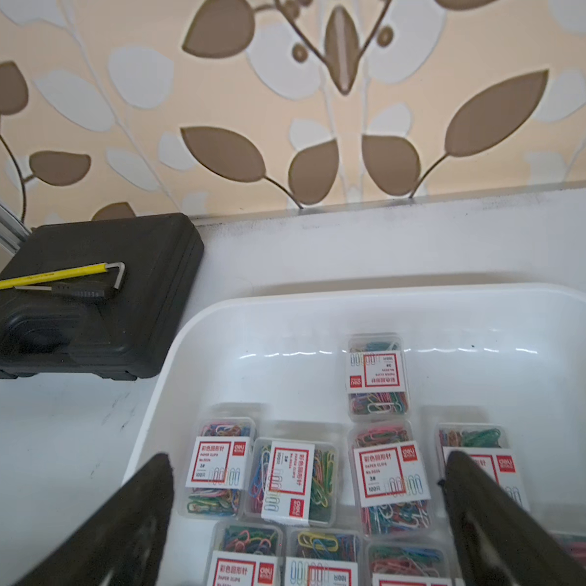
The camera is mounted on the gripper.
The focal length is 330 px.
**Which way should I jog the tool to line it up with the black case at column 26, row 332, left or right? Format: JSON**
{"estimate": "left"}

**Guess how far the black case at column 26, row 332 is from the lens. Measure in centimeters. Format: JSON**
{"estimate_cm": 37.9}

